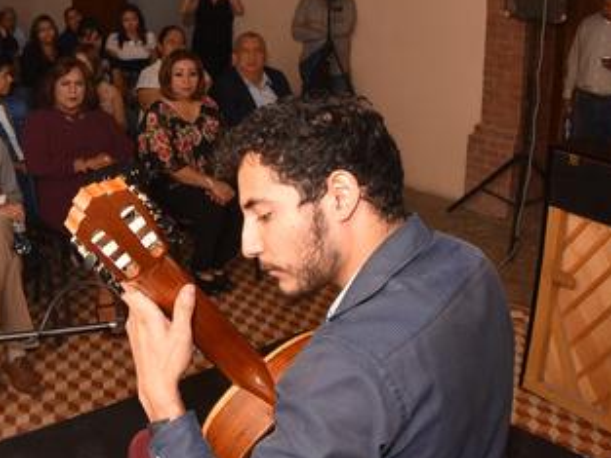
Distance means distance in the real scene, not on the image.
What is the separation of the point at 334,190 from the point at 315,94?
32cm

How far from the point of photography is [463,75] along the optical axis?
6620 mm

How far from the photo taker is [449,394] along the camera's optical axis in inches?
62.6

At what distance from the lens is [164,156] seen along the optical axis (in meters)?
4.96

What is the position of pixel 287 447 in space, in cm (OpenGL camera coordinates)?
(-3, -33, -149)

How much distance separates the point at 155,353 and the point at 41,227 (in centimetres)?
304

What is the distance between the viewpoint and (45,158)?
4568mm

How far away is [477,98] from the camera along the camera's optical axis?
655cm

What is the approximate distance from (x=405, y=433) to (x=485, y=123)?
5159 millimetres

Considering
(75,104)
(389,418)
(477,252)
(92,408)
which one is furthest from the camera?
(75,104)

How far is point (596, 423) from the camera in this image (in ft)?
12.3

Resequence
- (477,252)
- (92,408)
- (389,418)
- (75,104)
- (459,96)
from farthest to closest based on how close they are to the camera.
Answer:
(459,96) > (75,104) > (92,408) > (477,252) > (389,418)

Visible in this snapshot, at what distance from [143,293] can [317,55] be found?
5.62 meters

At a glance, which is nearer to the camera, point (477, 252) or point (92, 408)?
point (477, 252)

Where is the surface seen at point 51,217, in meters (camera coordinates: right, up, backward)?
(-1.16, 0.05, -4.54)

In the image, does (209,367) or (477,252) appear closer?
(477,252)

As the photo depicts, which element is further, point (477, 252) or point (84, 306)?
point (84, 306)

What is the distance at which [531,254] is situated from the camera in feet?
18.7

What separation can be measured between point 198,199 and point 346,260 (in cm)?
328

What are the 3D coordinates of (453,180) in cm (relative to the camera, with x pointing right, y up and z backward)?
(101, 33, -683)

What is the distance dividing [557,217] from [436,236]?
2.09m

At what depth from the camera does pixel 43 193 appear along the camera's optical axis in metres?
4.59

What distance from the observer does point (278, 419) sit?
1.52 meters
